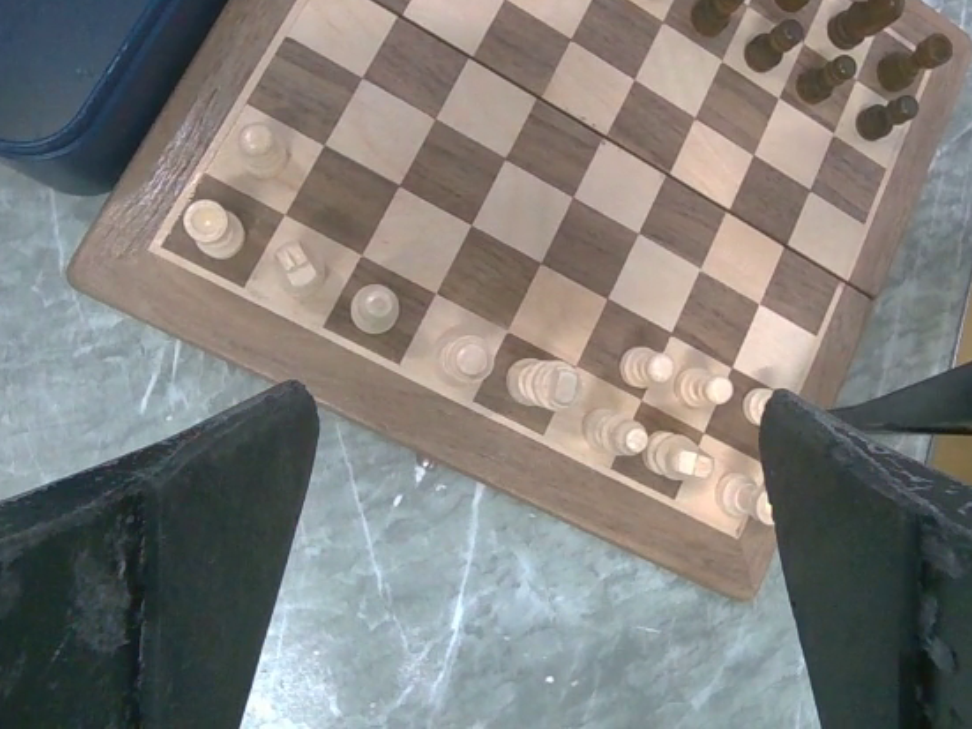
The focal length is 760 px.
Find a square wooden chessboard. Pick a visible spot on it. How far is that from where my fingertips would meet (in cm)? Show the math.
Where the fingertips would meet: pixel (534, 400), depth ≈ 14.9 cm
Square wooden chessboard: pixel (461, 124), depth ≈ 29.4 cm
Forward = object depth - fingertip depth = 29.4 - 14.9 = 14.5 cm
Right of the fingertips ≈ -3.4 cm
Down from the fingertips ≈ -8.9 cm
Distance = √(forward² + right² + down²) = √(14.5² + (-3.4)² + (-8.9)²) = 17.3 cm
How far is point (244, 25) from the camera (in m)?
0.275
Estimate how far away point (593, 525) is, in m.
0.299
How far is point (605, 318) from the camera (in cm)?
30.5
